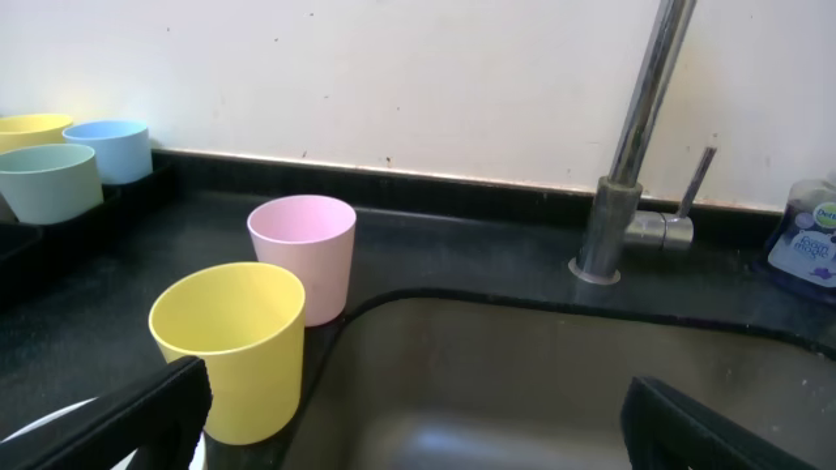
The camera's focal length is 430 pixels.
Input: To set a cup down right next to the faucet, which side of the image should it go on, left or right?
Output: Right
Input: Turn the picture upside down. Is the faucet now to the left or right of the yellow cup at (x=227, y=317)?
Output: Left
Input: Which direction, left or right, do you sweep the pink cup at (x=301, y=226) to get it closer to the gripper, as the camera sees it?
Output: Right
